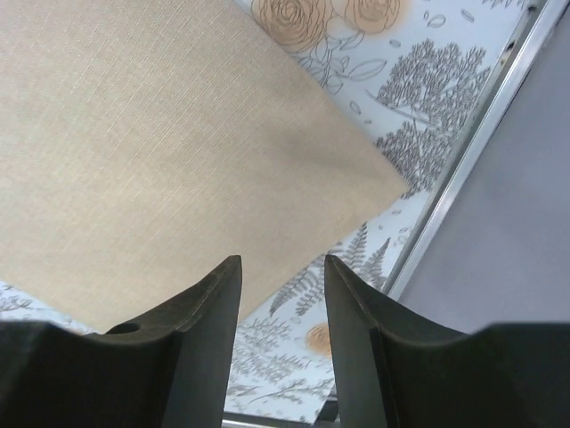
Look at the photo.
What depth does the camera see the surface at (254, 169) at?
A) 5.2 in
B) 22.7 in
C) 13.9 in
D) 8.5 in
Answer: D)
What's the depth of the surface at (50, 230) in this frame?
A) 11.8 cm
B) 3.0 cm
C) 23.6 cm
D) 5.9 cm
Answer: C)
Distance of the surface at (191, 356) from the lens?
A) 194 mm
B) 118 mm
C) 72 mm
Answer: C)
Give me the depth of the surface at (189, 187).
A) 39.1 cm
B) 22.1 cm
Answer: B)
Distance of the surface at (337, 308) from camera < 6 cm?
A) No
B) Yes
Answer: A)
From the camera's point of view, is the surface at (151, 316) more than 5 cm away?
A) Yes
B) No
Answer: A)
